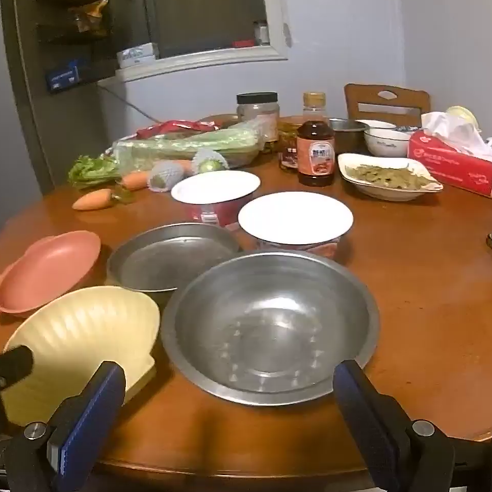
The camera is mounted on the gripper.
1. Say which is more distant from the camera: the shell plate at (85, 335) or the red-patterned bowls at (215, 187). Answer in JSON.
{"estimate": "red-patterned bowls"}
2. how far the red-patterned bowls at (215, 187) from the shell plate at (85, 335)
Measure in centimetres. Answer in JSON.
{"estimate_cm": 24.5}
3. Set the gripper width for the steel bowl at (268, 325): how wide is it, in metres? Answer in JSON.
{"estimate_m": 0.141}
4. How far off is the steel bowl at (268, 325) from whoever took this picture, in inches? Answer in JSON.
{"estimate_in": 9.9}
